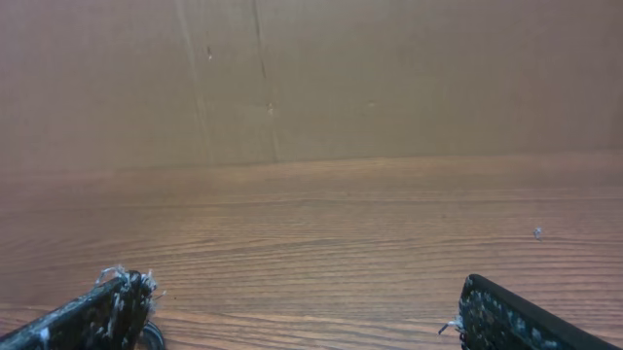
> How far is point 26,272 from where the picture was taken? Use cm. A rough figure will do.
41 centimeters.
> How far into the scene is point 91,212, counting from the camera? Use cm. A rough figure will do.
54 centimeters.
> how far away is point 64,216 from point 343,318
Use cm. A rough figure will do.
52 centimeters.
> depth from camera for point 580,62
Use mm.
496 millimeters.
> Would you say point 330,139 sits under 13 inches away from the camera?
No.
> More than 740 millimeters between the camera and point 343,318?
No.
